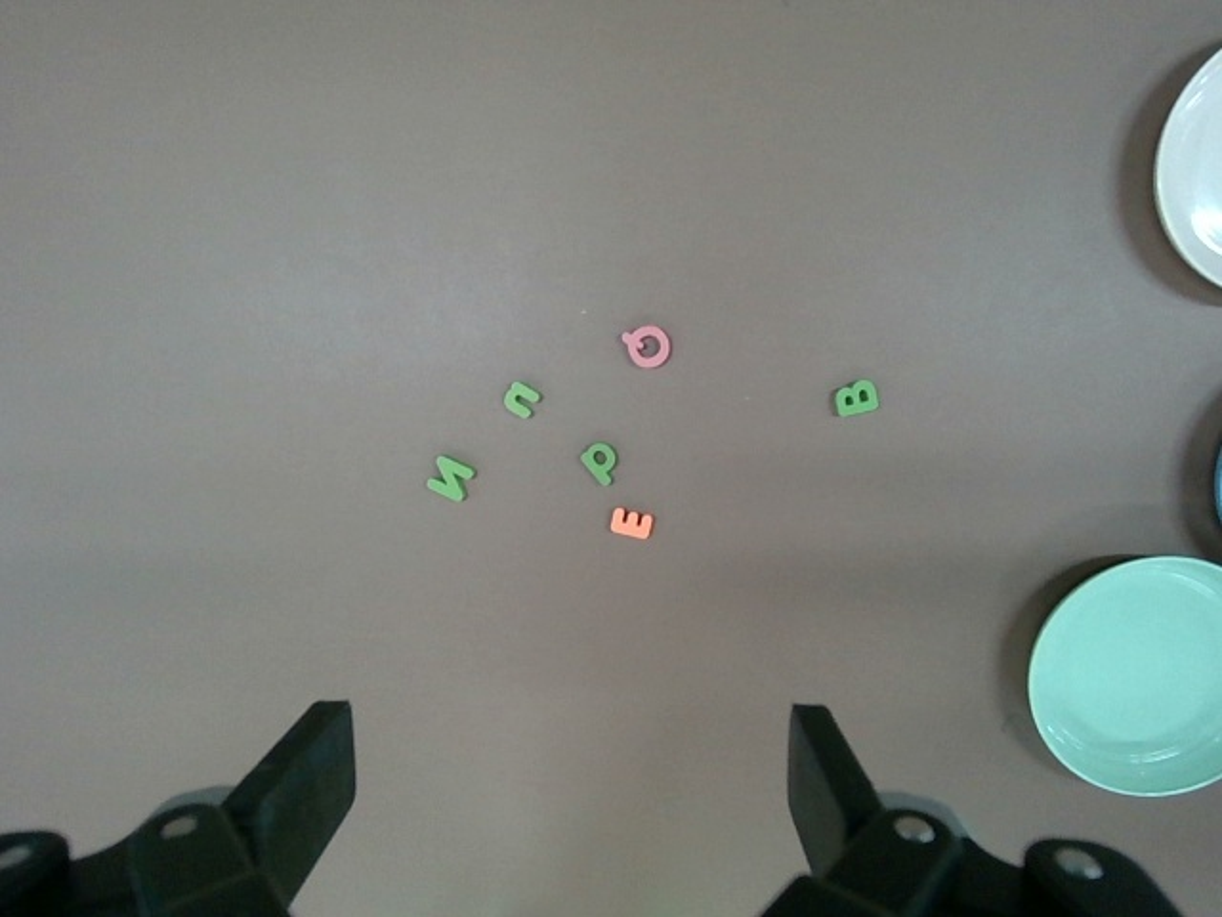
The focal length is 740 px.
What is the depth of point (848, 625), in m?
0.615
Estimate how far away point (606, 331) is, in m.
0.595
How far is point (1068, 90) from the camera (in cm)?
55.6
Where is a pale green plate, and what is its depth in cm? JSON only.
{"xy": [1127, 660], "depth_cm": 60.3}
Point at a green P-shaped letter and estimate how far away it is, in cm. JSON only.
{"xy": [600, 459], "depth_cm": 60.9}
